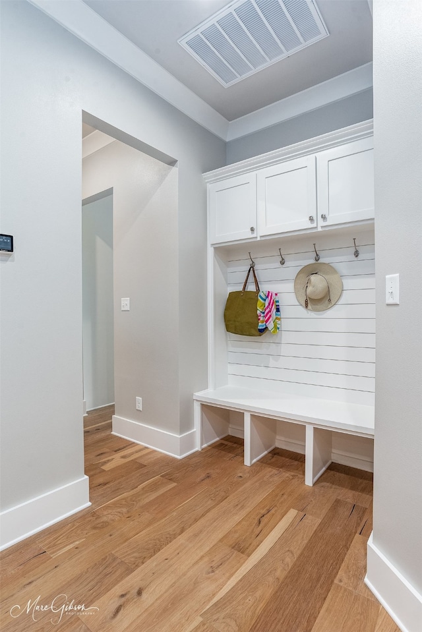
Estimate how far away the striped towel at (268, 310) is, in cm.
266.4
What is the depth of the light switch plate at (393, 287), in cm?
124.1
